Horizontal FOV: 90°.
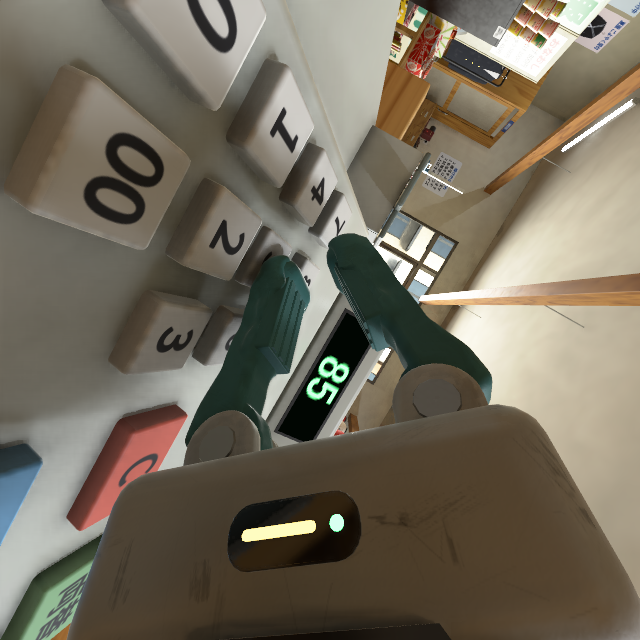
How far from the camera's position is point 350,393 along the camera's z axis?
0.309 meters

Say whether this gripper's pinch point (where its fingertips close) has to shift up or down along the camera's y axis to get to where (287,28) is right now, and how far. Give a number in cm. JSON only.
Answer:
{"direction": "up", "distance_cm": 5.1}

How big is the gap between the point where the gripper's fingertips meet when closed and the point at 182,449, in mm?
104

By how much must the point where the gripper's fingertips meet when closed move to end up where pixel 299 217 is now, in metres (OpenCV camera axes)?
(-0.007, -0.019, -0.002)

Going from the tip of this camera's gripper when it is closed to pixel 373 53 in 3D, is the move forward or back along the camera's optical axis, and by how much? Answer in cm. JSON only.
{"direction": "forward", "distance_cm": 4.8}

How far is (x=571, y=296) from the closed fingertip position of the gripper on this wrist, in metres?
2.509

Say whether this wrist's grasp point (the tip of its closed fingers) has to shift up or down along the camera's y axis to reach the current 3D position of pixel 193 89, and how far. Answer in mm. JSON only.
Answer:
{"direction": "up", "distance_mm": 23}

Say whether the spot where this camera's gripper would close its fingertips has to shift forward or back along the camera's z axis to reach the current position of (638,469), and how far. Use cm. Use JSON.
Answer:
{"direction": "forward", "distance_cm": 158.6}

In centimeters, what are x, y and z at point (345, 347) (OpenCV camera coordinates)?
(2.4, 2.6, 29.8)

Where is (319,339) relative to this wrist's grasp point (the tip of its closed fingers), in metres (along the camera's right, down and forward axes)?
(0.001, 0.038, 0.171)

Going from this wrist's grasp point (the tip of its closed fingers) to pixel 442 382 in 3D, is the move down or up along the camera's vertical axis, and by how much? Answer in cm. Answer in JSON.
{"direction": "down", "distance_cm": 3.2}

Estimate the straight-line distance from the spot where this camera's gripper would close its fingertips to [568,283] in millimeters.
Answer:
2568

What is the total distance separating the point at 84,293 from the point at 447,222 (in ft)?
21.279

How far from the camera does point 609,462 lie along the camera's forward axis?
1.864 m

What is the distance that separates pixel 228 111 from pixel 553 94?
24.503 ft

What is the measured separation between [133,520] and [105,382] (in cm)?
4.6

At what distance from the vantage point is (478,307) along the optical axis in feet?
15.654

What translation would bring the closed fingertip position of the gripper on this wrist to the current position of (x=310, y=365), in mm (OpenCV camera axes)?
(-8, 62, 174)

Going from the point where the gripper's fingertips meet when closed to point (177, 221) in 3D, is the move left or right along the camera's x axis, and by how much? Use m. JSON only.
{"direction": "left", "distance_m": 0.034}

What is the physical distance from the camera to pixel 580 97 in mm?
5065
